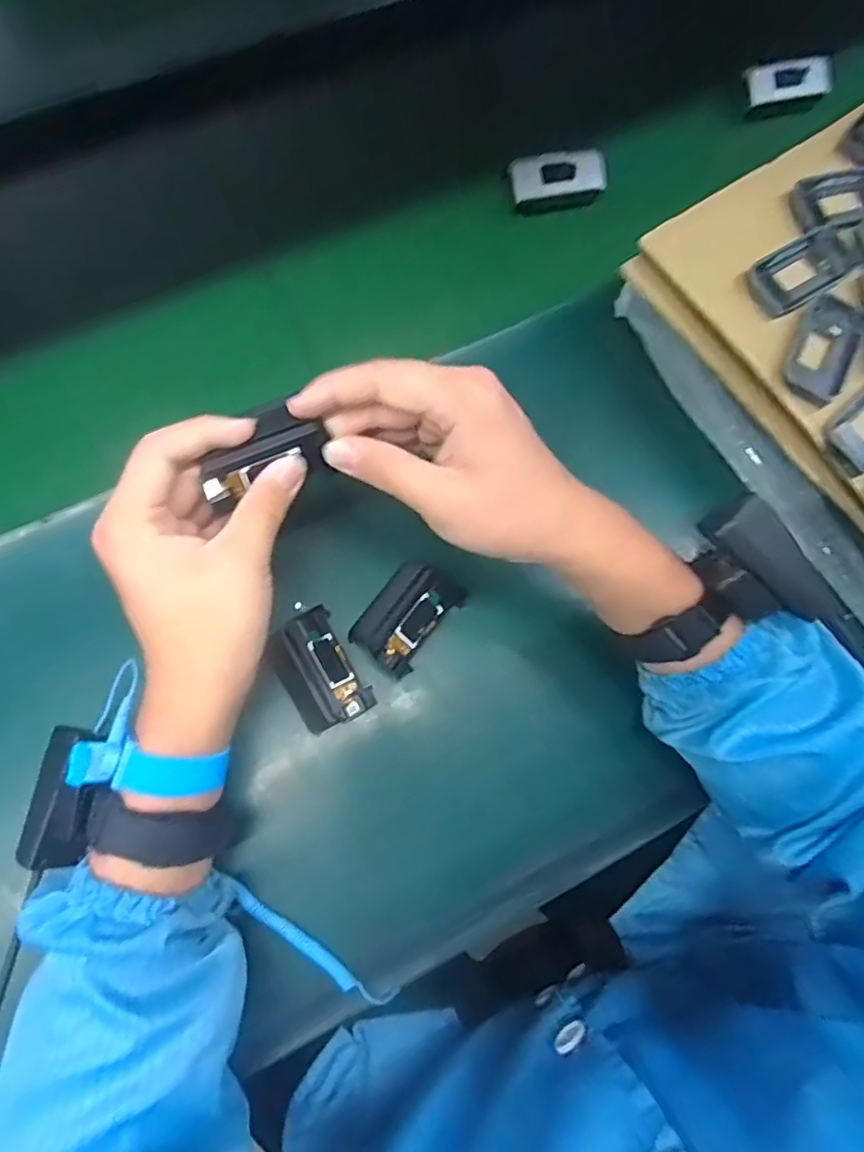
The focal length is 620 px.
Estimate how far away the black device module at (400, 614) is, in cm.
40.3
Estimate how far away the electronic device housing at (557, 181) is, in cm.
49.4
